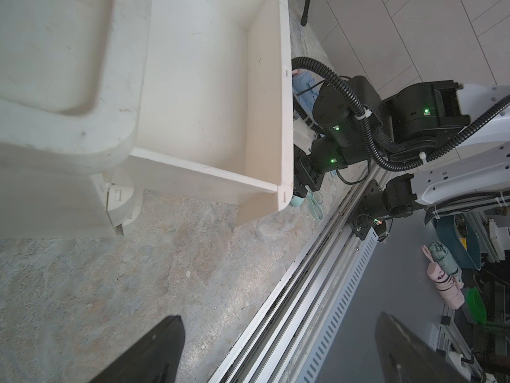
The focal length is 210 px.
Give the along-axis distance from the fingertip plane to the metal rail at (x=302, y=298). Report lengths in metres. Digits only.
0.240
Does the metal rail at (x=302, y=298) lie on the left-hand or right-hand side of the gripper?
right
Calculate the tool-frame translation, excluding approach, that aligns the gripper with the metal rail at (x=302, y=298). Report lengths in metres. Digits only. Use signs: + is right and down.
0.043, 0.273
